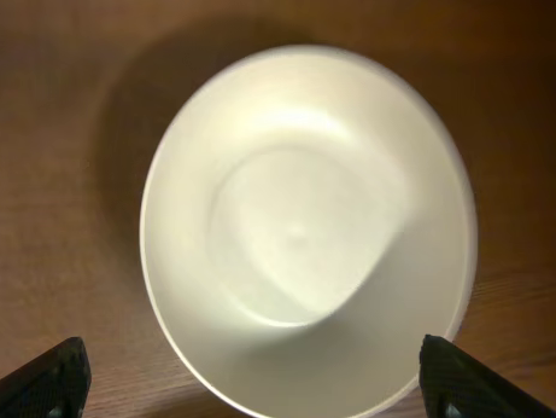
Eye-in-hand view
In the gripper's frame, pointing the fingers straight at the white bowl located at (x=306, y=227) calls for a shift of 39 mm right and 43 mm down.
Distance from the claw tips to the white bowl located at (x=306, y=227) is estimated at 172 mm.
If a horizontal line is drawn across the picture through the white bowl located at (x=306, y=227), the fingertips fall below it.
